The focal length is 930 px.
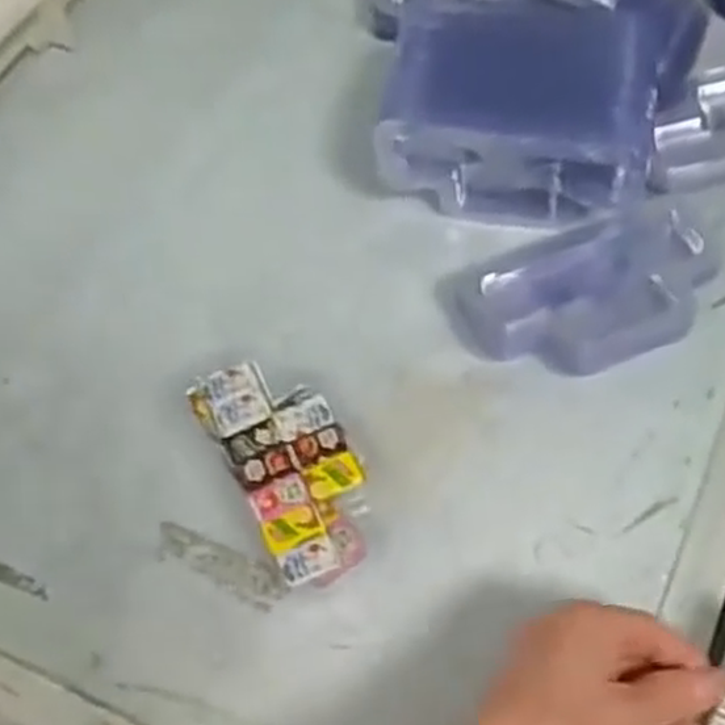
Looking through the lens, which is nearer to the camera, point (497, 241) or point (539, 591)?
point (539, 591)

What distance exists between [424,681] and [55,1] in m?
0.483

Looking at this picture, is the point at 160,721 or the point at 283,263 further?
the point at 283,263

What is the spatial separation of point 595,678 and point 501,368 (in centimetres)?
19.1

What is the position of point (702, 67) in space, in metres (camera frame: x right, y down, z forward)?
(0.230, -0.199, 0.630)

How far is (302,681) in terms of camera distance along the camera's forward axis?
409 millimetres

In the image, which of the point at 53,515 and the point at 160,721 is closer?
the point at 160,721

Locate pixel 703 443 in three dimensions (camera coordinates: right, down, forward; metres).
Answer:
(0.170, 0.040, 0.451)

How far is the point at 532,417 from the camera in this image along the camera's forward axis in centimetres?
46.5

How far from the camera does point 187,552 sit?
44.5 cm

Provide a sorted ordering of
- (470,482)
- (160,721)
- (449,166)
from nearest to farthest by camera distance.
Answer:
1. (160,721)
2. (470,482)
3. (449,166)

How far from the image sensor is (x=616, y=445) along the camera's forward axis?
1.496 ft

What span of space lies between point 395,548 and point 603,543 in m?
0.098

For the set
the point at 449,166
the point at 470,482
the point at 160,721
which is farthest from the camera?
the point at 449,166

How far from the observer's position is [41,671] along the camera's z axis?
415 millimetres

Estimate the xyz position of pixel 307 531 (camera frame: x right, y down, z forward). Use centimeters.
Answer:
(-2.4, 7.6, 41.5)

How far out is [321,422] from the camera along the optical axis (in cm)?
44.5

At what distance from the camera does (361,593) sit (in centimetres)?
42.4

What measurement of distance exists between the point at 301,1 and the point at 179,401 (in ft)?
1.019

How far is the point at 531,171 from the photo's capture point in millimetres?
505

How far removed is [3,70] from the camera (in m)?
0.631

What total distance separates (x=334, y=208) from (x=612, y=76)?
0.169 m

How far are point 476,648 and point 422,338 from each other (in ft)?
0.555
